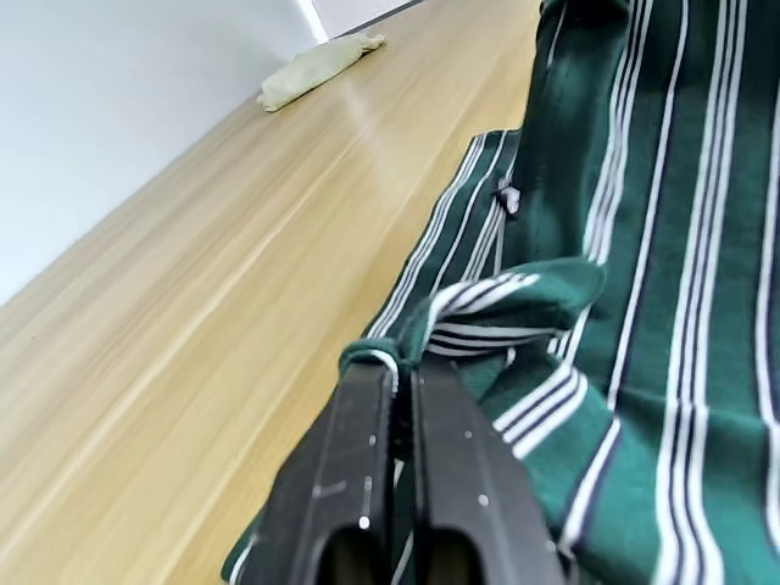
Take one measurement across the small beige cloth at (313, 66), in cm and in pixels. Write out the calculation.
Real size ≈ 20.7 cm
Edge pixels: (257, 100), (367, 35)
Size in pixels = √((367 − 257)² + (100 − 35)²) = 128 px
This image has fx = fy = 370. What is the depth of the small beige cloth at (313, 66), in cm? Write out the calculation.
Distance = focal length × real size / size in pixels = 370 × 20.7 / 128 = 59.8 cm
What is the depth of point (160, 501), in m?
0.184
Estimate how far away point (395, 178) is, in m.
0.305
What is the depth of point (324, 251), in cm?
27.8
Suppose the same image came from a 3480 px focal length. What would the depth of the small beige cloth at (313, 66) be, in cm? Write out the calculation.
Distance = focal length × real size / size in pixels = 3480 × 20.7 / 128 = 562.8 cm
